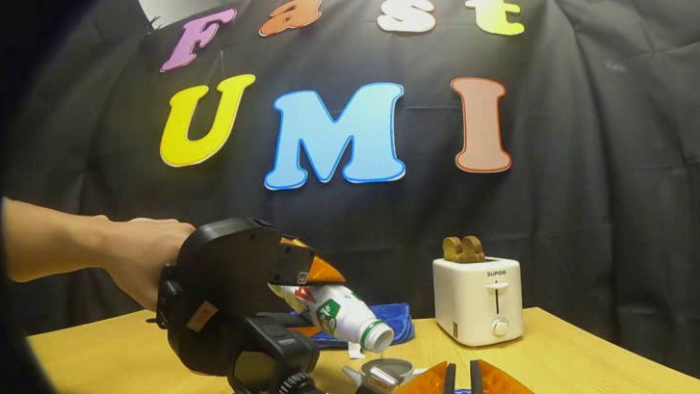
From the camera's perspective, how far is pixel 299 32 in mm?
951

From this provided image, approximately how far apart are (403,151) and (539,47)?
0.67 metres

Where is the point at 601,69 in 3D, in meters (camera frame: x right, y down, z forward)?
(0.653, -0.453, 0.587)

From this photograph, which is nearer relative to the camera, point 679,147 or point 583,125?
point 679,147

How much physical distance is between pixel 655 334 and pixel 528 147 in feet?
2.08

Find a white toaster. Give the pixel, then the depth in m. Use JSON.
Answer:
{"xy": [477, 299], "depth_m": 0.428}

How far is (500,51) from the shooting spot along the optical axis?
83.0 centimetres

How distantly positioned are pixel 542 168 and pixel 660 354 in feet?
2.02

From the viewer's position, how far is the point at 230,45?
954 mm

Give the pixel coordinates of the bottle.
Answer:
[341,310]

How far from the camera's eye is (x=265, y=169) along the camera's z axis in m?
0.81

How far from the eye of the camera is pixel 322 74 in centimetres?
87.5

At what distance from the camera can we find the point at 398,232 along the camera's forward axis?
2.376 feet

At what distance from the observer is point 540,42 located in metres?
0.80

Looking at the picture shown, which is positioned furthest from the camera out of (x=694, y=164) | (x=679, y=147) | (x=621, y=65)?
(x=621, y=65)

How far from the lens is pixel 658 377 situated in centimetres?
15.1

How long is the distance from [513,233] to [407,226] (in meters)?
0.27

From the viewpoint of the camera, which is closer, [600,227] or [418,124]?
[600,227]

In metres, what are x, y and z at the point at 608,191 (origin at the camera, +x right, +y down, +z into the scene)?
(0.592, -0.034, 0.533)
